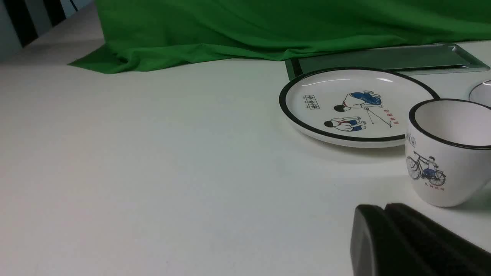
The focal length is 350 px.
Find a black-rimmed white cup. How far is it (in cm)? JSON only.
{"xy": [448, 153], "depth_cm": 25.5}
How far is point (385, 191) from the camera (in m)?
0.319
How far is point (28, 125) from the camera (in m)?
0.467
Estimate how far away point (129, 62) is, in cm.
58.7
